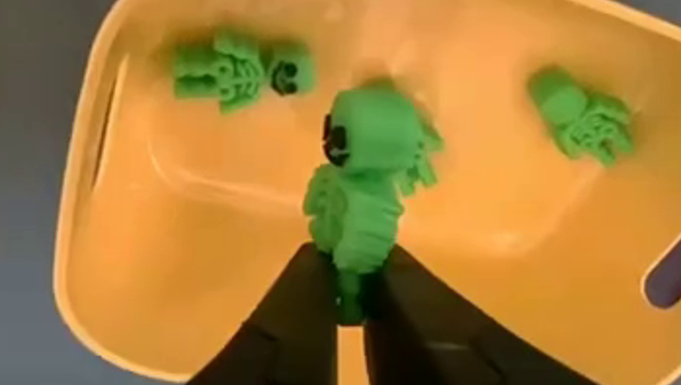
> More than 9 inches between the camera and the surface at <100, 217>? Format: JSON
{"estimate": false}
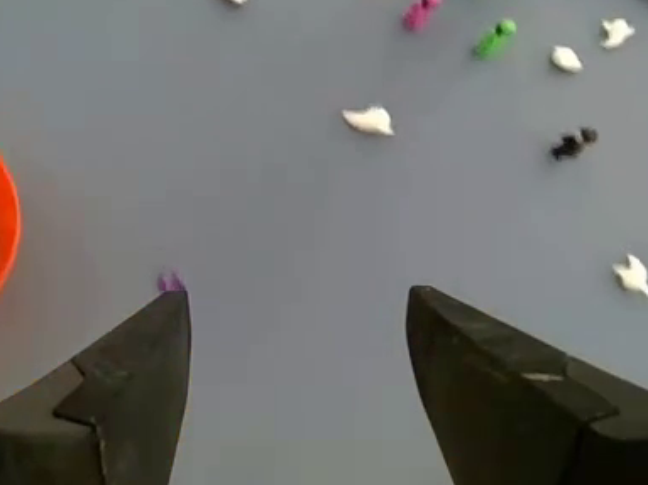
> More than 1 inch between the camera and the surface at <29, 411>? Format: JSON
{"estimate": true}
